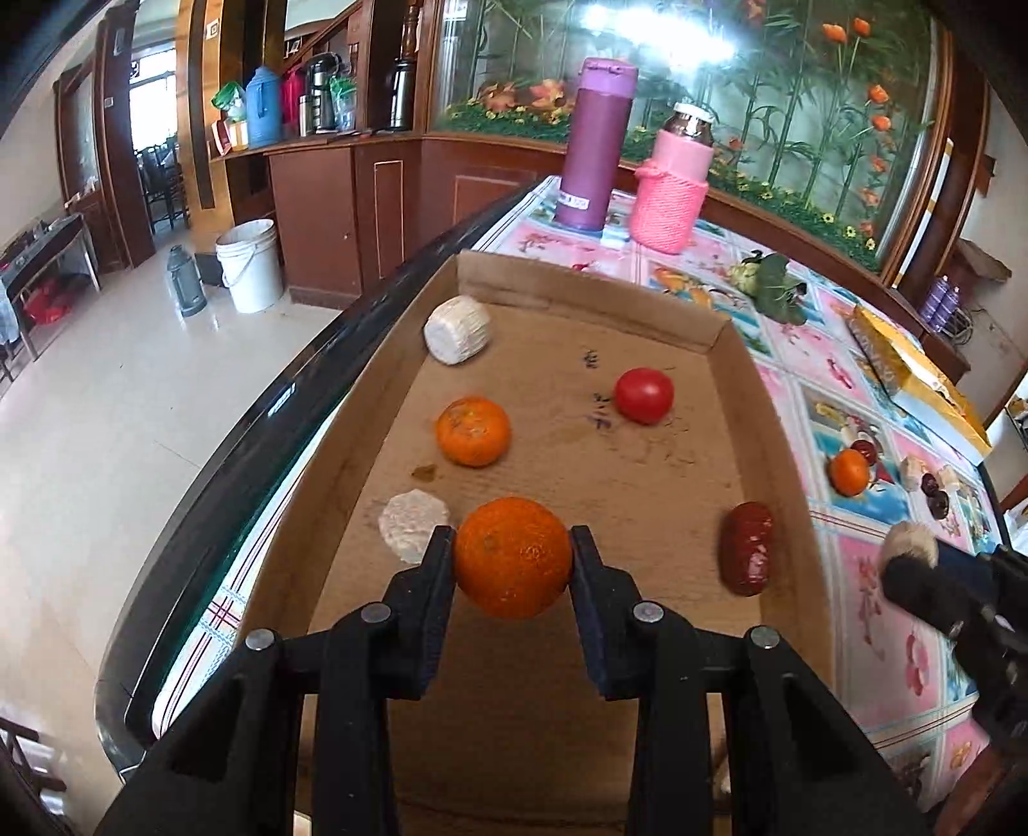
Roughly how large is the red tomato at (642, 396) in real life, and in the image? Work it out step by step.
Real size ≈ 3.1 cm
Edges: (636, 424), (650, 368)
Apparent size = sqrt((650 - 636)^2 + (424 - 368)^2) = 58 px
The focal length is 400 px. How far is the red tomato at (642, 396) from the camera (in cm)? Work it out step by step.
Distance from the camera = focal length * real size / apparent size = 400 * 3.1 / 58 = 21.4 cm
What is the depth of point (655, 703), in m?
0.053
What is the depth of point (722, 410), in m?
0.237
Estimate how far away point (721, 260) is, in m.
0.443
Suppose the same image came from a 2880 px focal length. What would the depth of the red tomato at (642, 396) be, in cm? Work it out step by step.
Distance from the camera = focal length * real size / apparent size = 2880 * 3.1 / 58 = 153.9 cm
